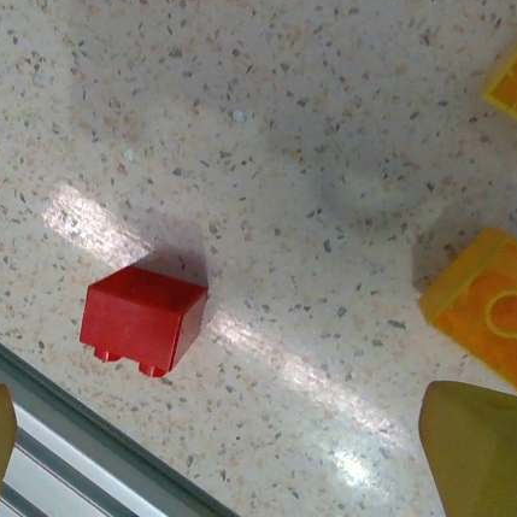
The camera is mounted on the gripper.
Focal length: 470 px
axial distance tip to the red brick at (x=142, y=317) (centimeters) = 4.7
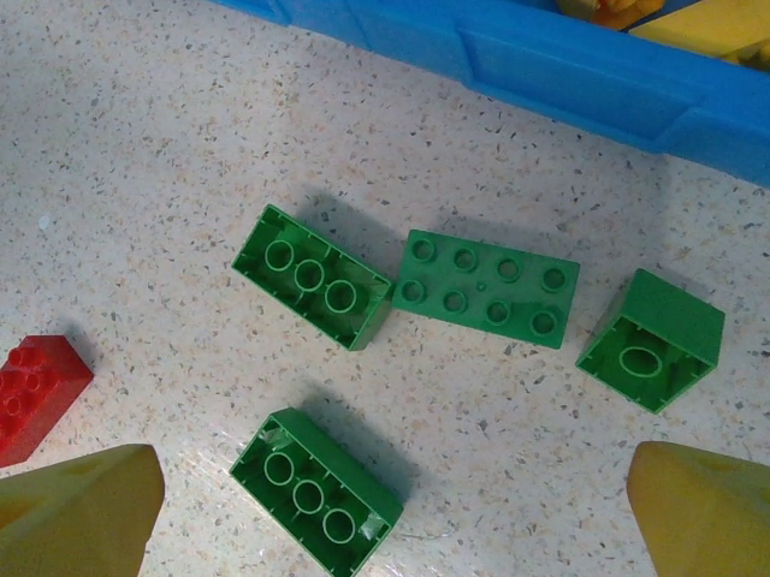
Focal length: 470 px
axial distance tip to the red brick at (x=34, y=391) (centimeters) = 10.9
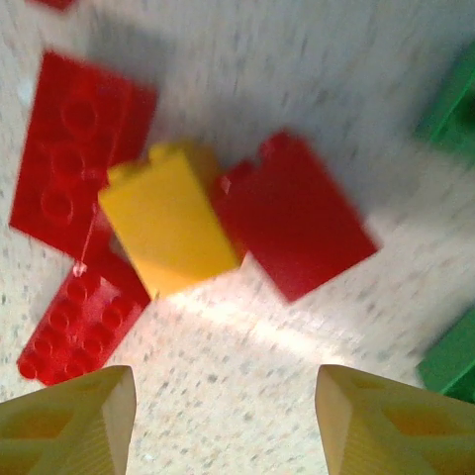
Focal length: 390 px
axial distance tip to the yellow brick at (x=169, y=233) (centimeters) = 3.8
